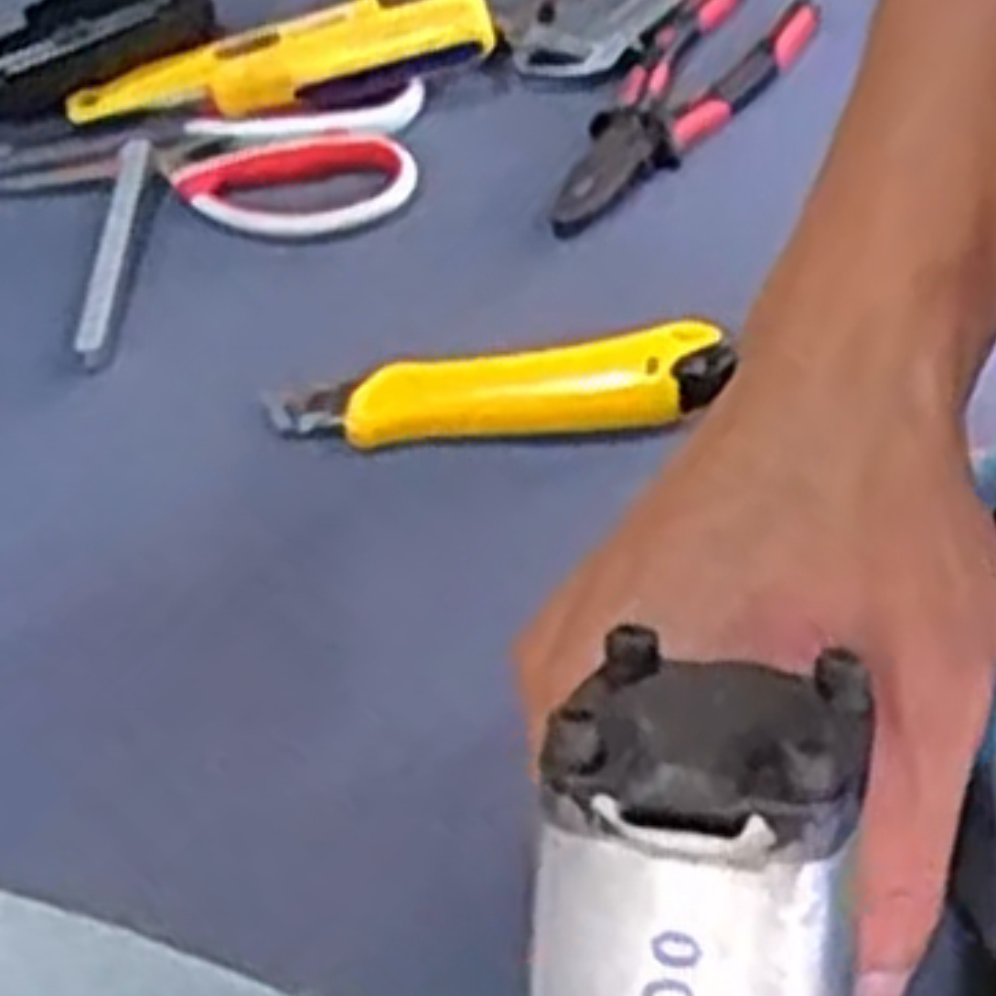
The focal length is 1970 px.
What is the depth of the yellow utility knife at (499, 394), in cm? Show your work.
Opposite edges: (278, 433), (734, 365)
Real size across the view ≈ 16.2 cm
Apparent size = √((734 - 278)² + (433 - 365)²) = 461 px
Distance = focal length · real size / apparent size = 1970 · 16.2 / 461 = 69.2 cm
